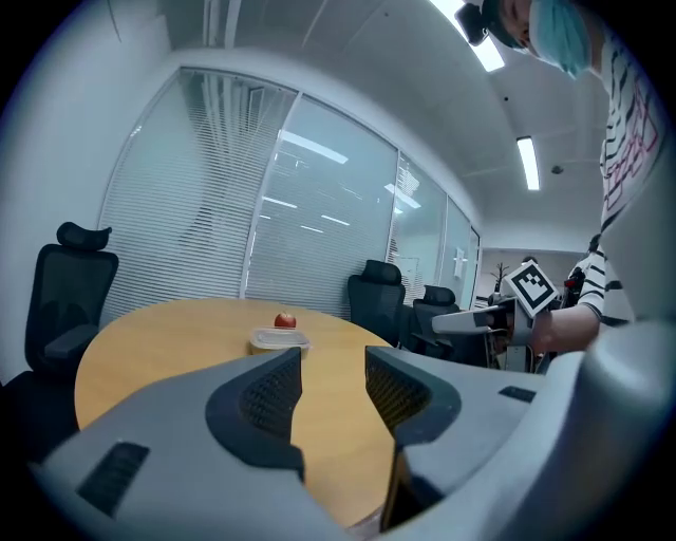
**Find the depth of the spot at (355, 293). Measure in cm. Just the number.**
123.9

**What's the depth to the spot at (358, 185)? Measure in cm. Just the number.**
128.0

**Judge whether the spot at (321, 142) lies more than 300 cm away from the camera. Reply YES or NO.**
NO.

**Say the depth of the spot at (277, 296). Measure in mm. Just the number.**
1037

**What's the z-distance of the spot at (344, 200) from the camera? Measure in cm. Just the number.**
122.7

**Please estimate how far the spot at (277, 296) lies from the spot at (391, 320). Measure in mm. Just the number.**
948

